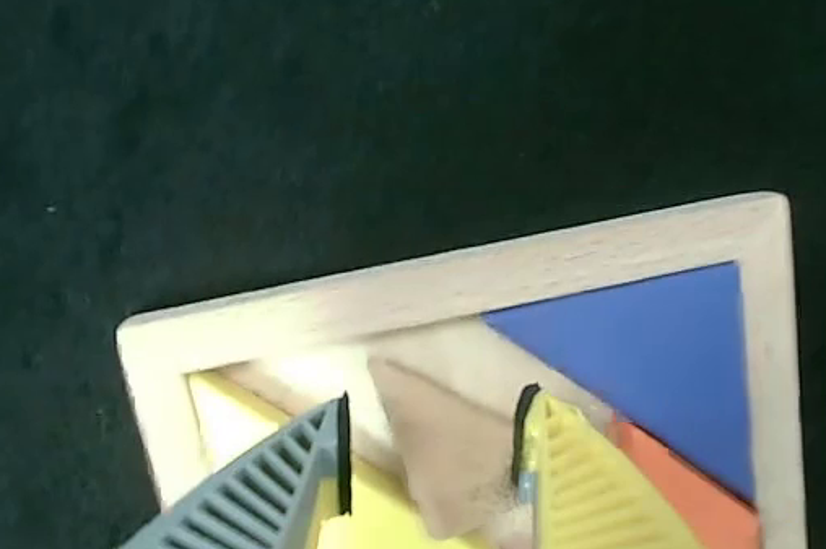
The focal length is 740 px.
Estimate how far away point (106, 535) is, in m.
0.143
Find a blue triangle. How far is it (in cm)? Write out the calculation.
Location: (656, 346)
Edges: (616, 410), (715, 265)
Size in pixels = sqrt((715 - 616)**2 + (410 - 265)**2) = 176 px
Physical size ~ 3.2 cm
Distance = focal length * physical size / size in pixels = 740 * 3.2 / 176 = 13.5 cm
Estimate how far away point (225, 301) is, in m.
0.133
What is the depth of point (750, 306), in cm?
13.9
